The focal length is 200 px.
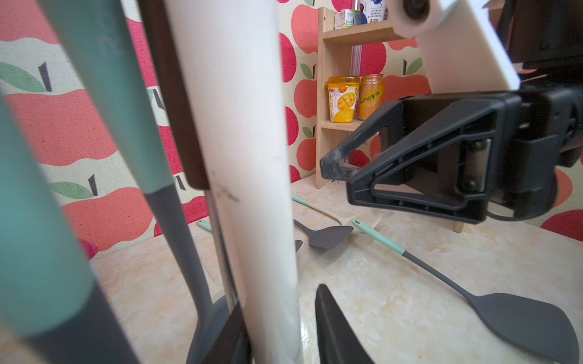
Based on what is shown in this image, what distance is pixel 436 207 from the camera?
11.9cm

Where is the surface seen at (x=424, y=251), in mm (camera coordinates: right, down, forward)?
(292, 147, 432)

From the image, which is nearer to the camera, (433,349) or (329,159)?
(329,159)

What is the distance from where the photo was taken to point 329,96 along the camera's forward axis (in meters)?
0.602

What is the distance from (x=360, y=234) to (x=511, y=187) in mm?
409

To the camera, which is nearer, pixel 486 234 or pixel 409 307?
pixel 409 307

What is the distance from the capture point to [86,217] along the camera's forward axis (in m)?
0.438

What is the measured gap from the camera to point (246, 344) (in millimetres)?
65

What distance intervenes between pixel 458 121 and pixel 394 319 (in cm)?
33.0

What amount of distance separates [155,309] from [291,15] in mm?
770

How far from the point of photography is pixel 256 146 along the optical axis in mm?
44

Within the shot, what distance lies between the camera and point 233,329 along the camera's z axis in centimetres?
6.7

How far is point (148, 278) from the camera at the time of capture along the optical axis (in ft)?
1.317

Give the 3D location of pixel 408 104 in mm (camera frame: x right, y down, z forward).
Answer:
(85, -49, 143)

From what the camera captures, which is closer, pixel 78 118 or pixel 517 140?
pixel 517 140

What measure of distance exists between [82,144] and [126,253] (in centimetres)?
23.5

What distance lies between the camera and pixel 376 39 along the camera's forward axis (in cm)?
56.8
